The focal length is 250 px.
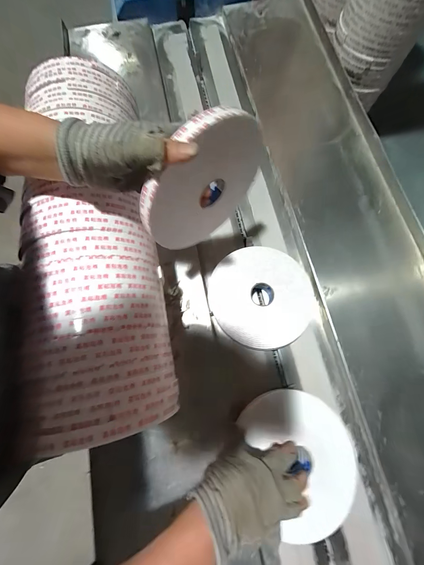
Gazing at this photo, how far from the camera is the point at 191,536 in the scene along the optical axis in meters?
0.25

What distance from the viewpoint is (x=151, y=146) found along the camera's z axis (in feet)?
0.68

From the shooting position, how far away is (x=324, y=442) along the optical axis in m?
0.39

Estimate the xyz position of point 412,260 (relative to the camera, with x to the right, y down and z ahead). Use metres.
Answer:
(0.373, -0.042, 0.488)

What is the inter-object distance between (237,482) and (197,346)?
0.19m

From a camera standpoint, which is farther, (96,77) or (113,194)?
(96,77)

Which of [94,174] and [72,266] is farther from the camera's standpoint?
[72,266]

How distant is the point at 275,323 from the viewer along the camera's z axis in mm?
436

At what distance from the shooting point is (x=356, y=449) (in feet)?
1.37

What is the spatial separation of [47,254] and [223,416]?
323 millimetres

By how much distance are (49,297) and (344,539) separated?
1.760ft

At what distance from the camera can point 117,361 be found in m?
0.26

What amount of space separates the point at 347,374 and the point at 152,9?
2.951ft

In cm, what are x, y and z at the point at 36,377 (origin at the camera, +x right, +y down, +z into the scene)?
(-17.4, 9.3, 24.2)

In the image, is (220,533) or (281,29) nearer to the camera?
(220,533)

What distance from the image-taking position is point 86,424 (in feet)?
0.77

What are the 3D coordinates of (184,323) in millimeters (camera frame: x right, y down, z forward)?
(-49, 71, 434)

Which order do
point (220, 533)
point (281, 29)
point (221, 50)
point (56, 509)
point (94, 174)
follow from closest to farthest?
1. point (94, 174)
2. point (220, 533)
3. point (221, 50)
4. point (281, 29)
5. point (56, 509)

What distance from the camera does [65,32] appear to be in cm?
55.8

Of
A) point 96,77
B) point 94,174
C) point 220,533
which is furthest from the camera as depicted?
point 96,77

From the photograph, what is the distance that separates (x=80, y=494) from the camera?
1.12m

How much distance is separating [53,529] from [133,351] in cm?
133.1

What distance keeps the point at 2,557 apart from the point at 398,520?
1.40m
